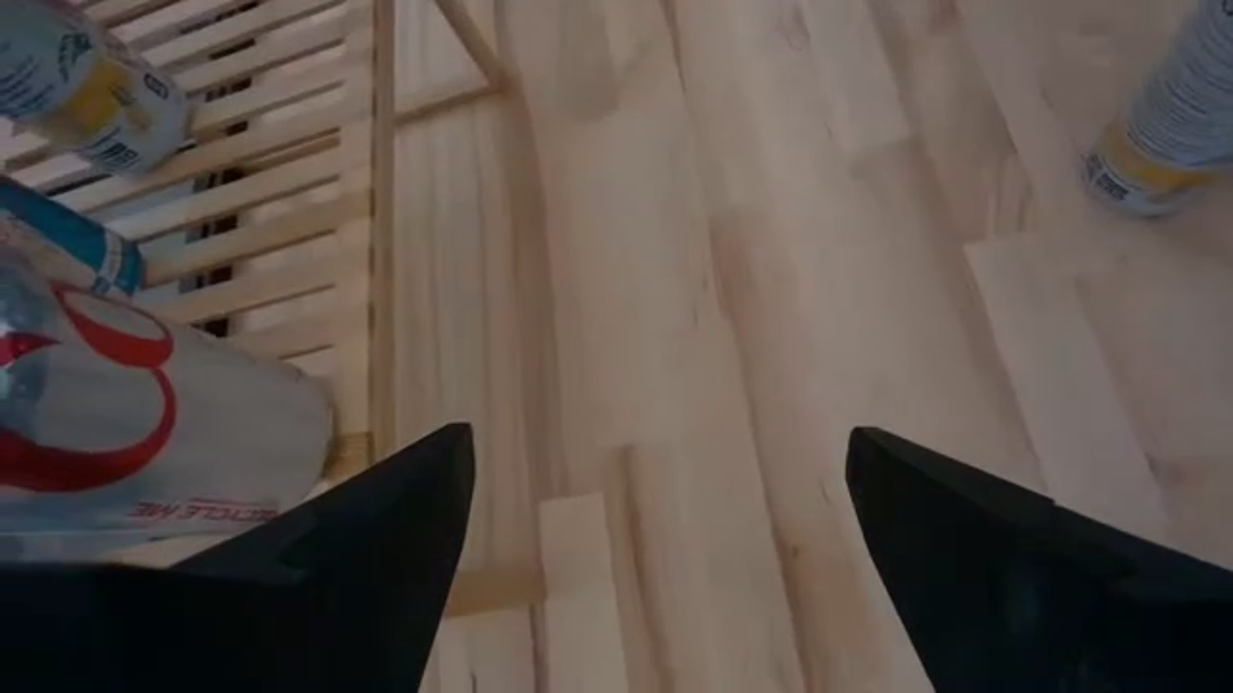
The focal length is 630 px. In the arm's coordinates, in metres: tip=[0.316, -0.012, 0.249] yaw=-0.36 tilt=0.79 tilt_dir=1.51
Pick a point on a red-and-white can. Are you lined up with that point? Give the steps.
Red-and-white can: pixel (135, 424)
Spot straight below the gripper: (778, 565)
Error right in the picture ≈ -0.136 m
Error up in the picture ≈ 0.019 m
Picture right, in the arm's axes = (cos(yaw), sin(yaw)) = (cos(-0.36), sin(-0.36)) = (0.936, -0.352)
Picture up, in the arm's axes = (-sin(yaw), cos(yaw)) = (0.352, 0.936)
Move = error right * picture right + error up * picture up = -0.136 * (0.936, -0.352) + 0.019 * (0.352, 0.936) = (-0.121, 0.066) m
Goal = tip + move = (0.316, -0.012) + (-0.121, 0.066) = (0.195, 0.054) m
Distance to move = sqrt((-0.121)^2 + 0.066^2) = 0.138 m
Lined up (within 0.02 m)? 0.138 >= 0.02, so no
